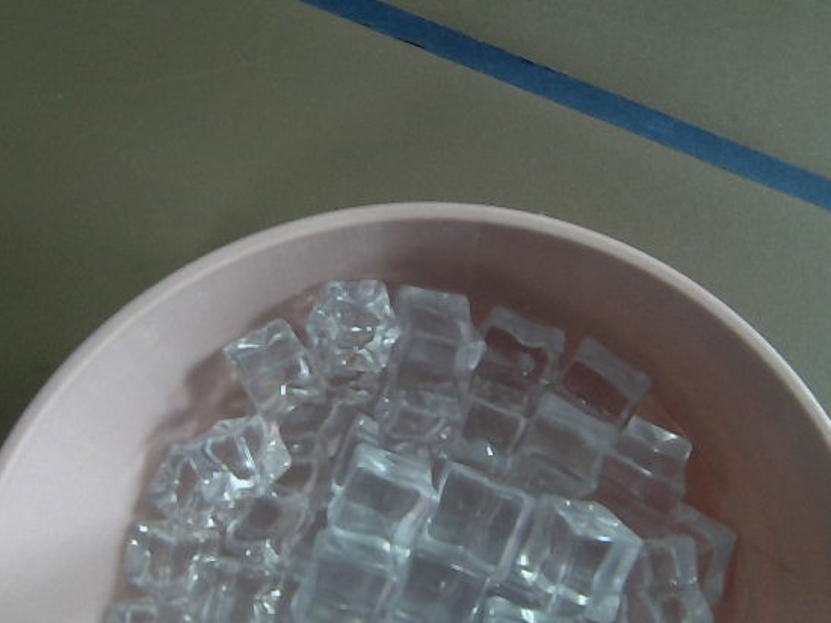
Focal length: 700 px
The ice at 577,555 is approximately 29 millimeters in width.
